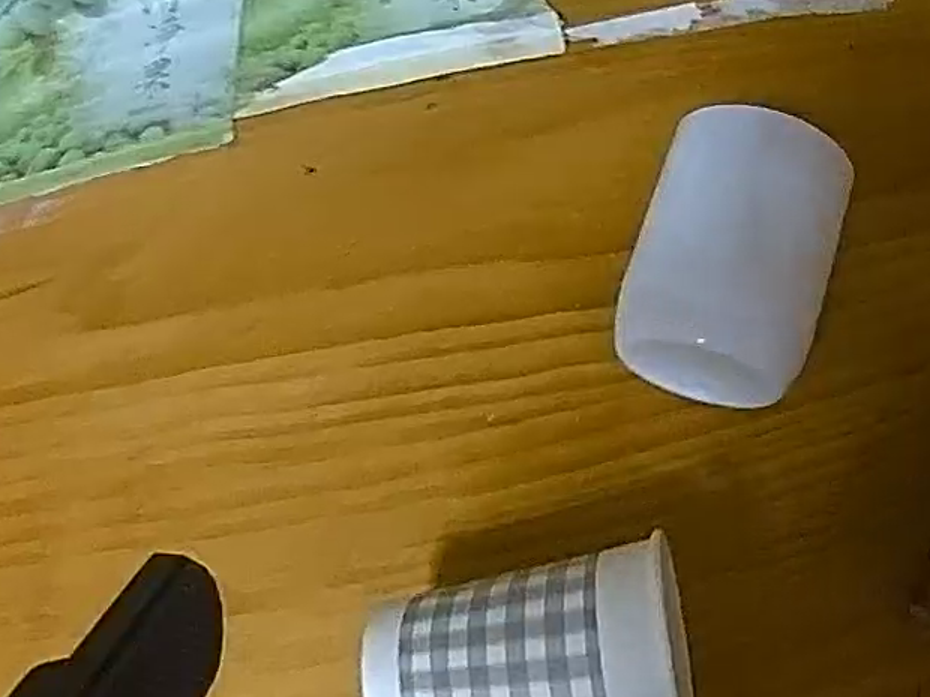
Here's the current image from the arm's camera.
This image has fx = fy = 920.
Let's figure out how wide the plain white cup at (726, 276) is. 6.2 centimeters or so.
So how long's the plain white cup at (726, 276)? I'd guess 10.0 centimeters.
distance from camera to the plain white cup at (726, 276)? Roughly 28.0 centimeters.
